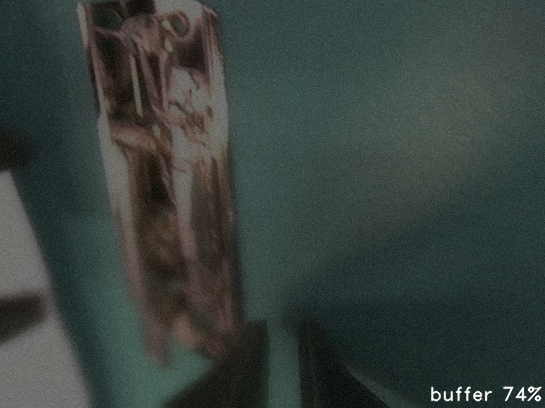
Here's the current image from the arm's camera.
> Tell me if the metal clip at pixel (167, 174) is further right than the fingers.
No
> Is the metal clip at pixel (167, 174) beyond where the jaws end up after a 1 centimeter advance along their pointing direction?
Yes
